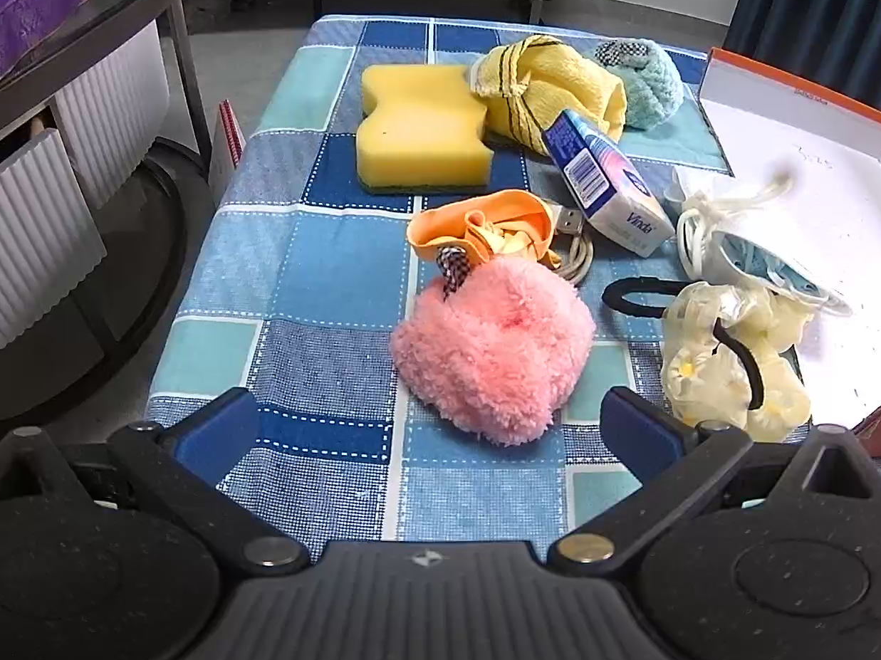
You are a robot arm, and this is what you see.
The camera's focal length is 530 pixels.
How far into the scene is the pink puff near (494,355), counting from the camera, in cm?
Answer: It's about 15.7 centimeters away.
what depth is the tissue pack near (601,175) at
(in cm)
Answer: Its depth is about 21.6 centimeters.
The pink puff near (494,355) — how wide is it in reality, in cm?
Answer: It measures about 5.9 centimeters.
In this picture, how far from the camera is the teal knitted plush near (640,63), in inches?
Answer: It's 11.5 inches away.
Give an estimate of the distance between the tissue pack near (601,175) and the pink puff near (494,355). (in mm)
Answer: They're about 103 millimeters apart.
